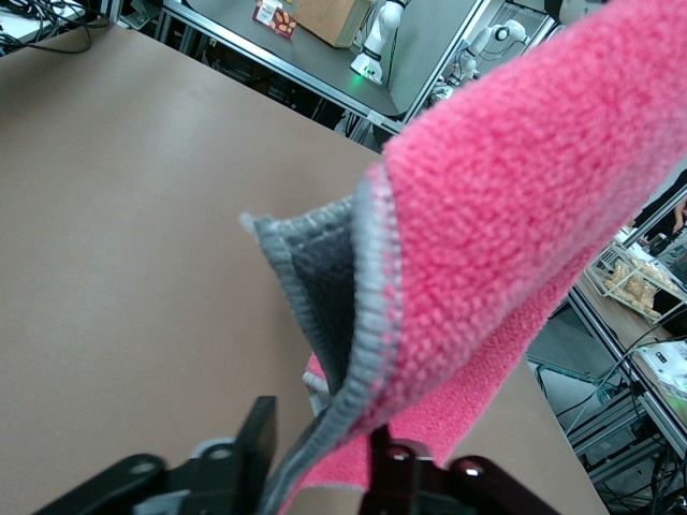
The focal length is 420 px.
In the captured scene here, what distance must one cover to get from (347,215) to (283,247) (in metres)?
0.019

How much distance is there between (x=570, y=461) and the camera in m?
0.747

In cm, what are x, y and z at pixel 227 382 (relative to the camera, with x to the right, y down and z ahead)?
(-15.0, 15.1, 52.0)

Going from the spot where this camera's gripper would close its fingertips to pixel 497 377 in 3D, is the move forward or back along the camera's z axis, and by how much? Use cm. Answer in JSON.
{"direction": "forward", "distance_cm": 2.3}

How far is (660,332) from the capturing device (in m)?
1.683

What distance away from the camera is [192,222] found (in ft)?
2.332

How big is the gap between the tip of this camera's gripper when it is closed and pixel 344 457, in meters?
0.053

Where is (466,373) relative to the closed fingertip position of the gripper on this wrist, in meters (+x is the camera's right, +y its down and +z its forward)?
(0.063, -0.013, 0.020)

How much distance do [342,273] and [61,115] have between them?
0.861 metres

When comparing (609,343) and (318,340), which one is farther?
(609,343)

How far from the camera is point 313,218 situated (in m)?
0.109

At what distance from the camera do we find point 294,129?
1.257 metres

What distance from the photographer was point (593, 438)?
147.4 centimetres

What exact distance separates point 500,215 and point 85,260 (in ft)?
1.928

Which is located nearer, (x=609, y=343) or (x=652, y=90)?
(x=652, y=90)

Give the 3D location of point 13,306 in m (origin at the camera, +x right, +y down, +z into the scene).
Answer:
(-0.368, 0.049, 0.455)

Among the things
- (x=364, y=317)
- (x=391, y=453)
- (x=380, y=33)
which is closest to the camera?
(x=364, y=317)

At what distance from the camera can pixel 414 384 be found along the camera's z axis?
3.93 inches

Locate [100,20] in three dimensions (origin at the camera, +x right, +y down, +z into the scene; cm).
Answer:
(-64.9, -63.6, 108.7)

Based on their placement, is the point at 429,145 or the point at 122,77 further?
the point at 122,77

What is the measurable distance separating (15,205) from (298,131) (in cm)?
82.8

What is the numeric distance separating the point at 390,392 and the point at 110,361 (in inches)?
18.37

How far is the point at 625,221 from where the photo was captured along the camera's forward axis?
135 mm

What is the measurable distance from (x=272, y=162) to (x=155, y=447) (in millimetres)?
737

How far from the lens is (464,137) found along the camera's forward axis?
101 millimetres

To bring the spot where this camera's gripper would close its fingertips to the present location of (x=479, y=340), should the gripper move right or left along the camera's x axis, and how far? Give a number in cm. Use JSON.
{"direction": "right", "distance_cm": 4.4}

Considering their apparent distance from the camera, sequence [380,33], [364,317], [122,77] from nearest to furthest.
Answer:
[364,317]
[122,77]
[380,33]
